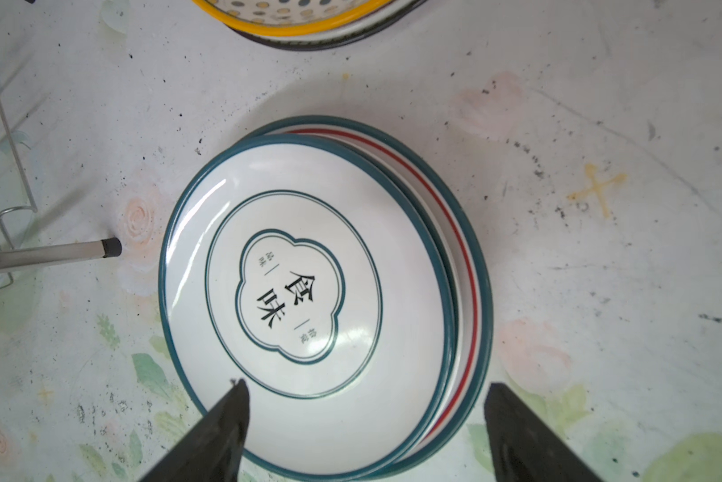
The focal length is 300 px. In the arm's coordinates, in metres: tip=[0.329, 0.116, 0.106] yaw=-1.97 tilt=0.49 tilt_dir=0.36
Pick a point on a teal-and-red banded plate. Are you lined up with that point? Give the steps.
Teal-and-red banded plate: pixel (467, 261)
Spot straight below the gripper: (405, 324)
Offset right in the picture ≈ 0.028 m
Offset up in the picture ≈ 0.031 m
Picture right, in the arm's axes = (cos(yaw), sin(yaw)) = (cos(-1.97), sin(-1.97)) = (-0.389, -0.921)
Picture up, in the arm's axes = (-sin(yaw), cos(yaw)) = (0.921, -0.389)
Move = offset right × picture right + offset up × picture up = 0.028 × (-0.389, -0.921) + 0.031 × (0.921, -0.389) = (0.018, -0.038) m
New position = tip + move = (0.329, 0.116) + (0.018, -0.038) = (0.347, 0.078) m
Length of the move = √(0.018² + (-0.038)²) = 0.042 m
Lined up (within 0.02 m)? 0.042 ≥ 0.02, so no
